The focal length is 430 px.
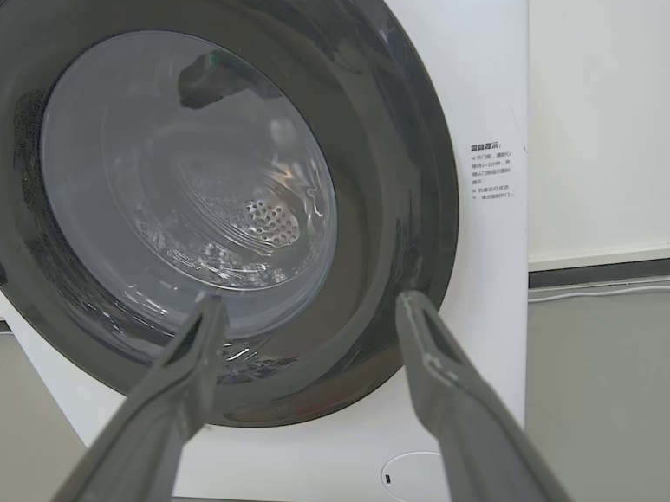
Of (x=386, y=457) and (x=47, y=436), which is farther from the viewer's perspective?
(x=47, y=436)

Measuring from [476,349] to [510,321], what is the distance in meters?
0.042

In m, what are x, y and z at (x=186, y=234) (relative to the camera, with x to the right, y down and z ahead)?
(-0.157, -0.018, 0.440)

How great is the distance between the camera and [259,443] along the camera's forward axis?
20.51 inches

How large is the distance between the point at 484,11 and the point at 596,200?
679mm

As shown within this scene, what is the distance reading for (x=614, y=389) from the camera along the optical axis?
68.2 centimetres

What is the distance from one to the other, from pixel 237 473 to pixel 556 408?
1.622ft

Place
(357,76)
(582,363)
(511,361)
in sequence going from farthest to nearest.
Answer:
(582,363) → (511,361) → (357,76)

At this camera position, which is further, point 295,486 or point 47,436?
point 47,436

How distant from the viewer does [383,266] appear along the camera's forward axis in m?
0.356

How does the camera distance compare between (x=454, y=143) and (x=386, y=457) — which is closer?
(x=454, y=143)

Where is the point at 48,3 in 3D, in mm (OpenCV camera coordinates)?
(-215, -187, 303)

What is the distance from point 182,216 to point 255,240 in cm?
8.3

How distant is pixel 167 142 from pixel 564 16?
0.677 m

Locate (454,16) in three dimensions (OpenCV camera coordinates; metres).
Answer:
(0.081, -0.160, 0.298)

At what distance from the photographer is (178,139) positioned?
0.387 metres

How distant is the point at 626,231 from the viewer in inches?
33.69

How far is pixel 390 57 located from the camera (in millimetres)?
283

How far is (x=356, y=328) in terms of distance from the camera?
38.9 centimetres

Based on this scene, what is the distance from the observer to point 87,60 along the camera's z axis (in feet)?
1.113

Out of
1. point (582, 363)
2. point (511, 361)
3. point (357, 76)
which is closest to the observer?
point (357, 76)

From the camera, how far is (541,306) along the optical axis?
2.992 ft

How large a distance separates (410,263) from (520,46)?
0.172m
